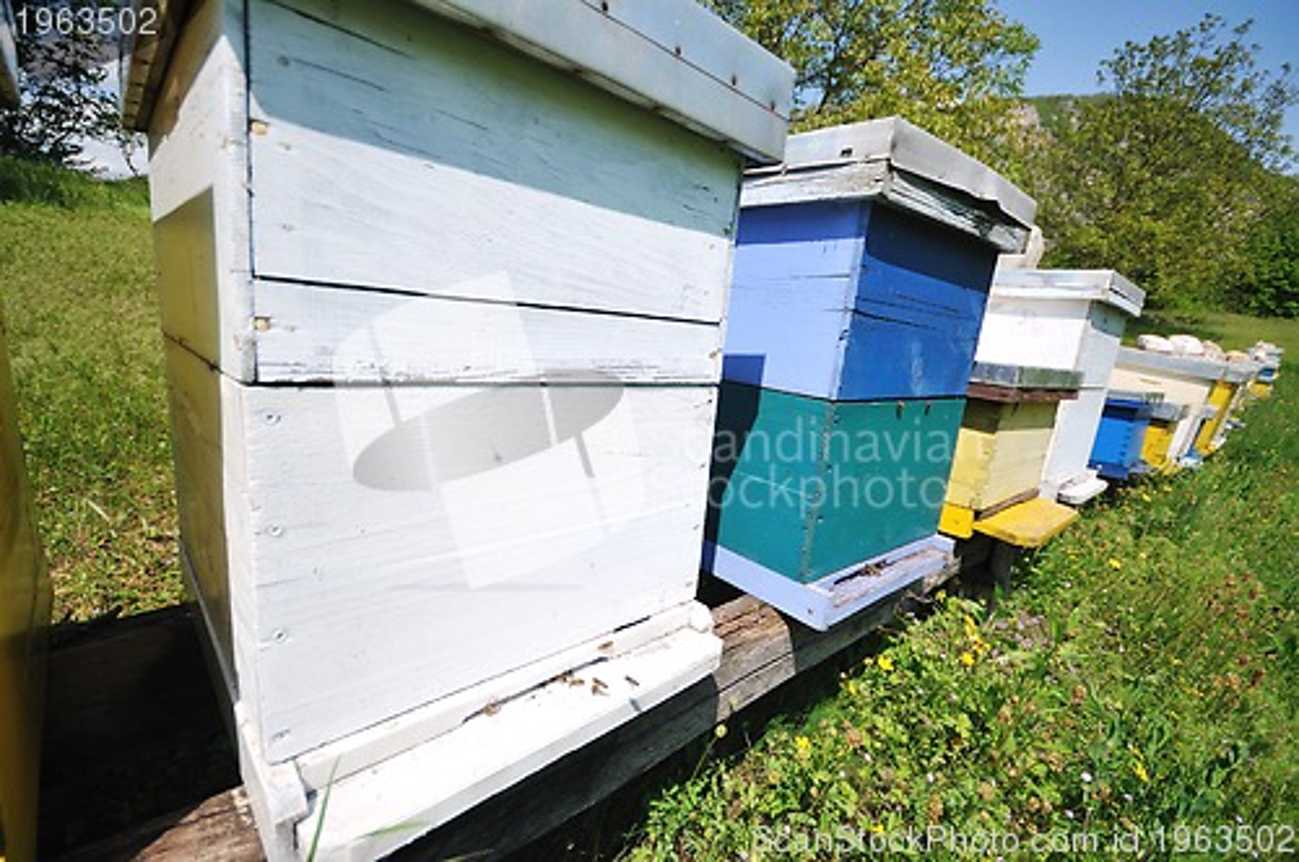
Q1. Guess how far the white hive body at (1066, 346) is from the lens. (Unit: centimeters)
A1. 216 cm

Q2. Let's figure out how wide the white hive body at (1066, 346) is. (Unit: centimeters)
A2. 43 cm

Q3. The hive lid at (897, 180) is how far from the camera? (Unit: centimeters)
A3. 110 cm

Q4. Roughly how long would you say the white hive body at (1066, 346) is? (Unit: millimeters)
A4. 721 mm

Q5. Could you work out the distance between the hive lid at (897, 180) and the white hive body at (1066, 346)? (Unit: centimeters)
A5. 138 cm

